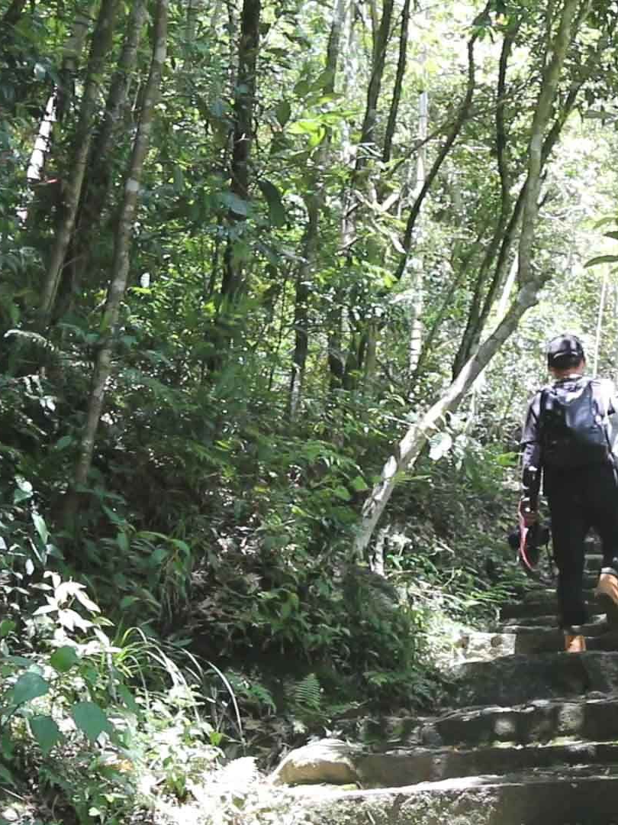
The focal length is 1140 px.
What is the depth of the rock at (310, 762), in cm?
502.3
